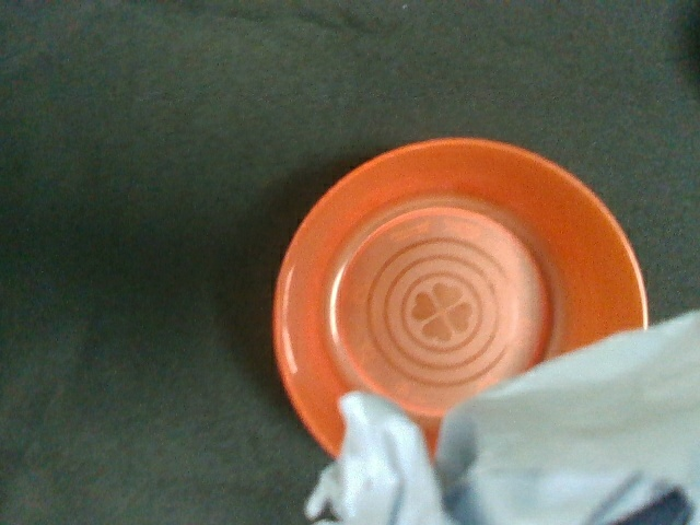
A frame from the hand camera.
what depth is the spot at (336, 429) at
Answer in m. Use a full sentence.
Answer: The camera is separated from the spot at (336, 429) by 0.228 m.
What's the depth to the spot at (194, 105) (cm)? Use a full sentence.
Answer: The camera is separated from the spot at (194, 105) by 26.2 cm.
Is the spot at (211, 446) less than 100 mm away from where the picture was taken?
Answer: no
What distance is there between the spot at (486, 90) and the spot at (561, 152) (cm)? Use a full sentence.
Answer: The segment joining the spot at (486, 90) and the spot at (561, 152) has a length of 3.8 cm.
